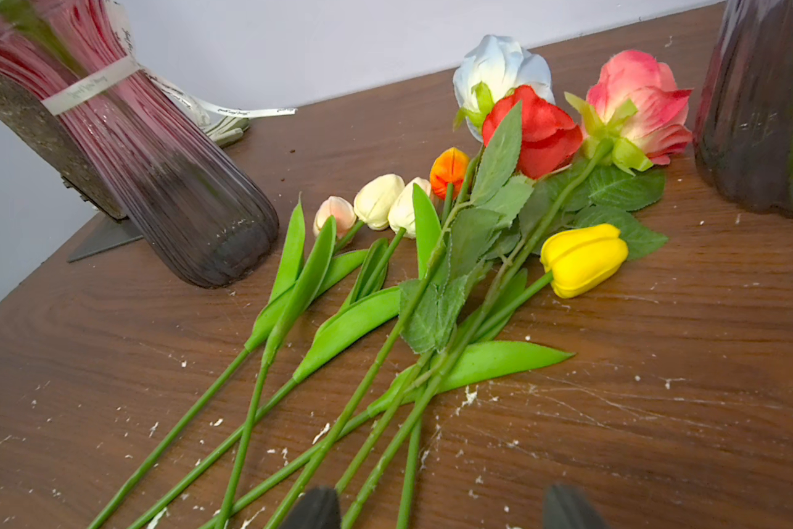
Which way would a fan aimed from the yellow tulip at <583, 255> at the orange tulip at <447, 173> push the air, right or left as seen by the camera?
Left.
If this photo were mirrored horizontally, would the orange tulip at <447, 173> appear to the left or right of the yellow tulip at <583, 255>?
Right.
